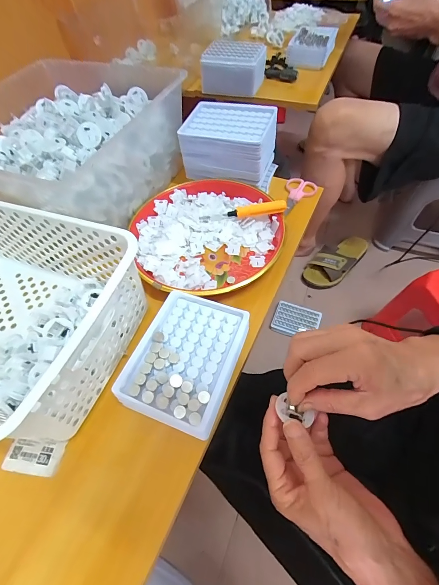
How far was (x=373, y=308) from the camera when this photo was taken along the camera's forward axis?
0.902 meters

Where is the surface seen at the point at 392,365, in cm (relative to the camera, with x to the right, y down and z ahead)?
(13.1, 5.5, 22.4)

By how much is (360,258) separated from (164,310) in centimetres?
85.6

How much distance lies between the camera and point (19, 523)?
0.861ft

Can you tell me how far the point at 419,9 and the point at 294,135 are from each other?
894mm

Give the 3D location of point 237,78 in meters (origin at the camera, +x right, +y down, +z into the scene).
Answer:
(0.040, -0.470, 0.650)

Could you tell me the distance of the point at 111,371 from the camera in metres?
0.317

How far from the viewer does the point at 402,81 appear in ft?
2.923

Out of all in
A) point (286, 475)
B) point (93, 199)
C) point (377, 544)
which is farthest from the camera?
point (93, 199)

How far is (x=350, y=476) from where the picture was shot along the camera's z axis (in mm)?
251

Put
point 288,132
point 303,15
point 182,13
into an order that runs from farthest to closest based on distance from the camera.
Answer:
point 288,132 → point 303,15 → point 182,13

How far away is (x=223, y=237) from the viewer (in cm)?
42.6

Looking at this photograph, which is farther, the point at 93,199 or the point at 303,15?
the point at 303,15

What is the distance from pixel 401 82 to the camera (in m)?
0.895

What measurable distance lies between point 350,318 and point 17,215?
860 mm

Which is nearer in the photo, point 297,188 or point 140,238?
point 140,238

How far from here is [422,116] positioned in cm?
63.9

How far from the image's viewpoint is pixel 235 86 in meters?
0.669

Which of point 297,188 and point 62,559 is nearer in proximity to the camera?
point 62,559

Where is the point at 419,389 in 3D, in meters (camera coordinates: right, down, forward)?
(0.153, 0.074, 0.226)

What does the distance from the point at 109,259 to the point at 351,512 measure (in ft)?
1.056

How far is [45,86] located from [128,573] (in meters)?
0.708

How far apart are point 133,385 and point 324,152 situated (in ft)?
2.153
